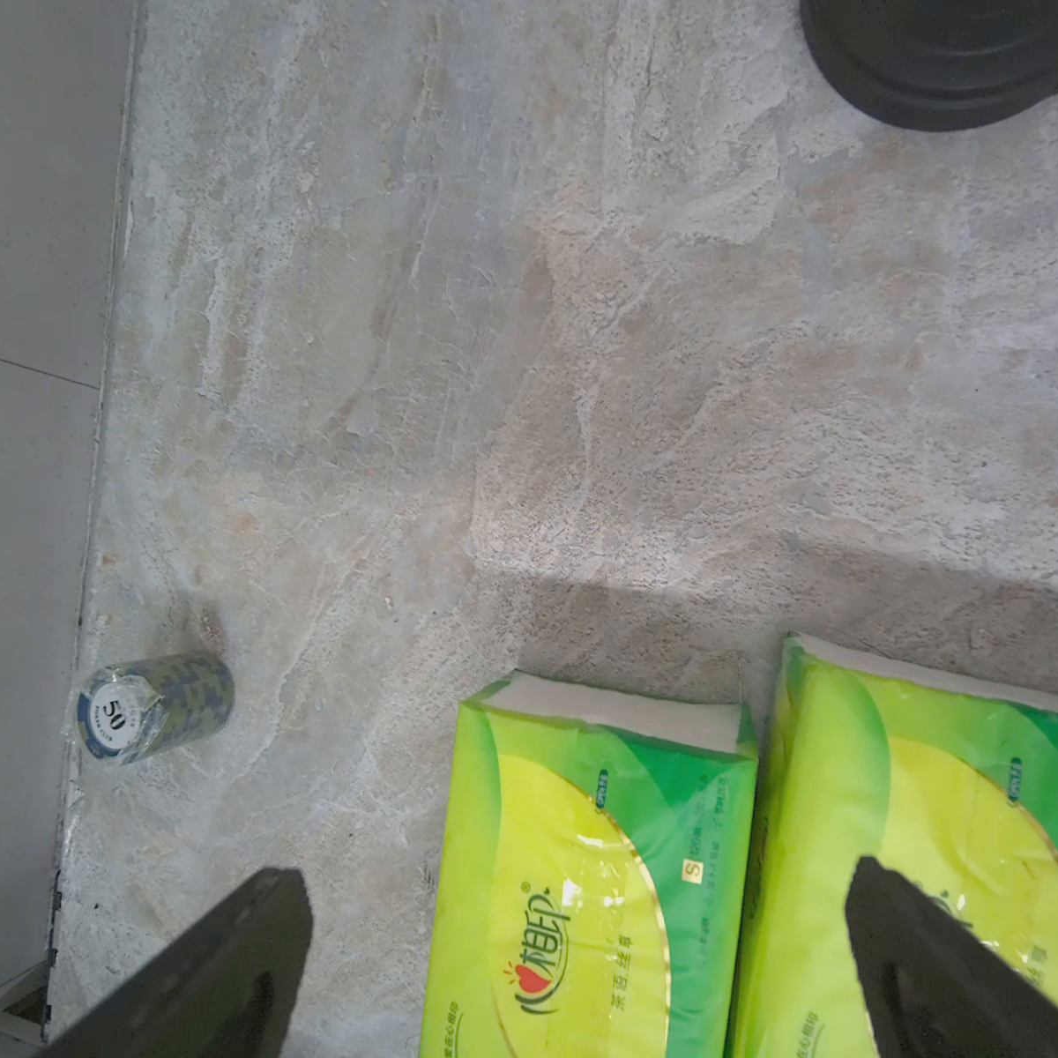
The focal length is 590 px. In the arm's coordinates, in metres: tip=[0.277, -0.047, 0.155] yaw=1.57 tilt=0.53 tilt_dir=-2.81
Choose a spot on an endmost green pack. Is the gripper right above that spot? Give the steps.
Endmost green pack: at (600, 784)
Spot straight below the gripper: (632, 748)
Offset right in the picture ≈ -0.009 m
Offset up in the picture ≈ -0.010 m
Picture right, in the arm's axes = (cos(yaw), sin(yaw)) = (cos(1.57), sin(1.57)) = (0.001, 1.000)
Picture up, in the arm's axes = (-sin(yaw), cos(yaw)) = (-1.000, 0.001)
Move = offset right × picture right + offset up × picture up = -0.009 × (0.001, 1.000) + (-0.010) × (-1.000, 0.001) = (0.010, -0.009) m
New position = tip + move = (0.277, -0.047) + (0.010, -0.009) = (0.287, -0.056) m
Length of the move = √(0.010² + (-0.009)²) = 0.013 m
Lined up (within 0.02 m)? 0.013 < 0.02, so yes
